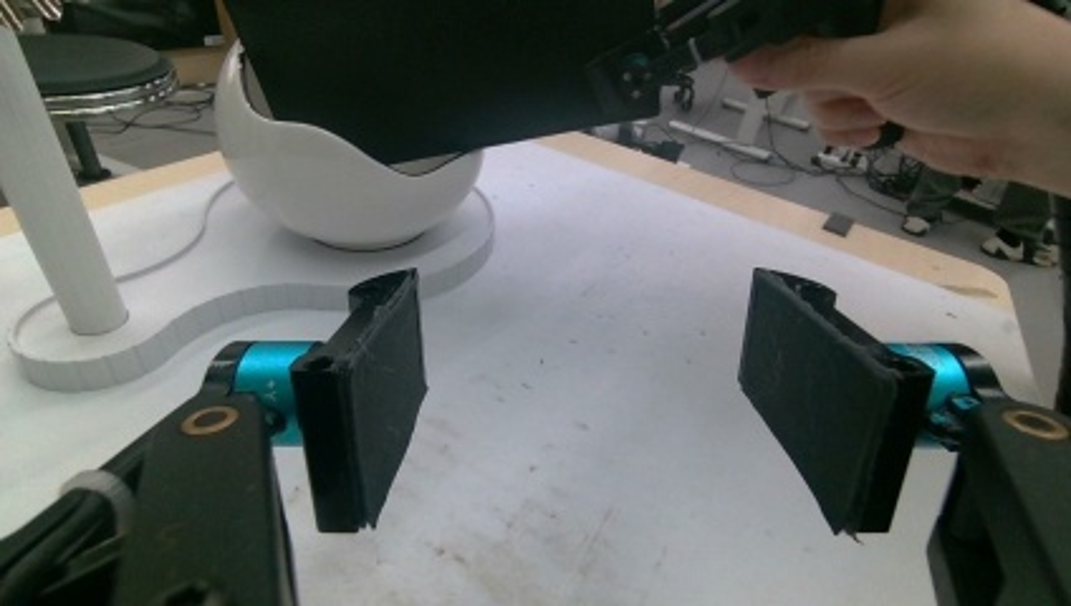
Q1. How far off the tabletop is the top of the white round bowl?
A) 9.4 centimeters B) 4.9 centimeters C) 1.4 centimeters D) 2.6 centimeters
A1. A

